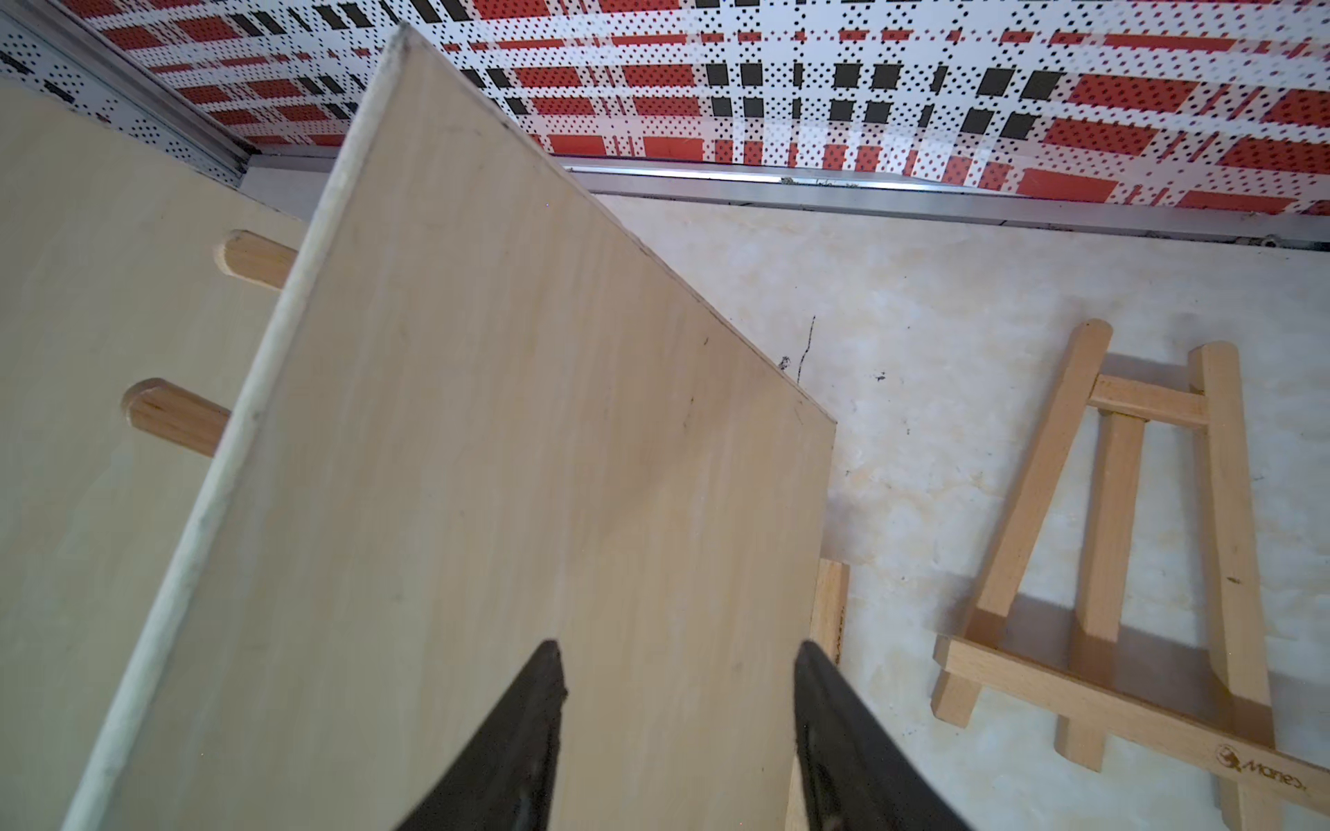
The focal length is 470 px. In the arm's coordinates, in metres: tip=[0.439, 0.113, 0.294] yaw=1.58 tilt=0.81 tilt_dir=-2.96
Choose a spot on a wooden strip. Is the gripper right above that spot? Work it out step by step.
Wooden strip: pixel (1078, 742)
Where the gripper would land: (722, 623)
Error right in the picture ≈ 0.206 m
Error up in the picture ≈ -0.070 m
Picture right, in the arm's axes = (cos(yaw), sin(yaw)) = (cos(1.58), sin(1.58)) = (-0.009, 1.000)
Picture up, in the arm's axes = (-sin(yaw), cos(yaw)) = (-1.000, -0.009)
Move = error right * picture right + error up * picture up = 0.206 * (-0.009, 1.000) + (-0.070) * (-1.000, -0.009) = (0.068, 0.207) m
Goal = tip + move = (0.439, 0.113) + (0.068, 0.207) = (0.507, 0.320) m
Distance to move = sqrt(0.068^2 + 0.207^2) = 0.218 m
Lined up (within 0.02 m)? 0.218 >= 0.02, so no
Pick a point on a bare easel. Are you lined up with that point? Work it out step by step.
Bare easel: pixel (1008, 670)
Where the gripper would land: (722, 623)
Error right in the picture ≈ 0.161 m
Error up in the picture ≈ -0.028 m
Picture right, in the arm's axes = (cos(yaw), sin(yaw)) = (cos(1.58), sin(1.58)) = (-0.009, 1.000)
Picture up, in the arm's axes = (-sin(yaw), cos(yaw)) = (-1.000, -0.009)
Move = error right * picture right + error up * picture up = 0.161 * (-0.009, 1.000) + (-0.028) * (-1.000, -0.009) = (0.027, 0.161) m
Goal = tip + move = (0.439, 0.113) + (0.027, 0.161) = (0.466, 0.274) m
Distance to move = sqrt(0.027^2 + 0.161^2) = 0.163 m
Lined up (within 0.02 m)? 0.163 >= 0.02, so no
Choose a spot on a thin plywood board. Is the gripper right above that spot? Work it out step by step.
Thin plywood board: pixel (533, 460)
Where the gripper would land: (722, 623)
Error right in the picture ≈ -0.046 m
Error up in the picture ≈ 0.048 m
Picture right, in the arm's axes = (cos(yaw), sin(yaw)) = (cos(1.58), sin(1.58)) = (-0.009, 1.000)
Picture up, in the arm's axes = (-sin(yaw), cos(yaw)) = (-1.000, -0.009)
Move = error right * picture right + error up * picture up = -0.046 * (-0.009, 1.000) + 0.048 * (-1.000, -0.009) = (-0.048, -0.046) m
Goal = tip + move = (0.439, 0.113) + (-0.048, -0.046) = (0.391, 0.067) m
Distance to move = sqrt((-0.048)^2 + (-0.046)^2) = 0.066 m
Lined up (within 0.02 m)? 0.066 >= 0.02, so no
